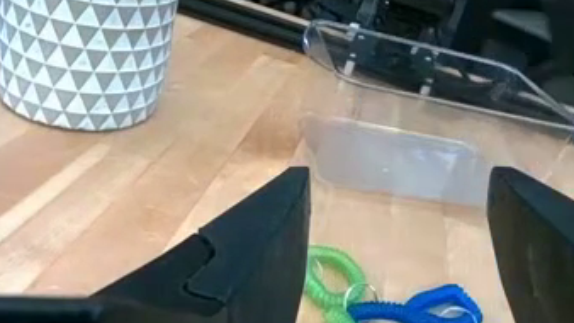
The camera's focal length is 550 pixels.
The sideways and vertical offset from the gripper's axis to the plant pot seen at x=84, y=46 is 19.9 centimeters to the left and 5.0 centimeters down.
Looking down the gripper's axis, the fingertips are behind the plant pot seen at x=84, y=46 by 29.2 centimeters.
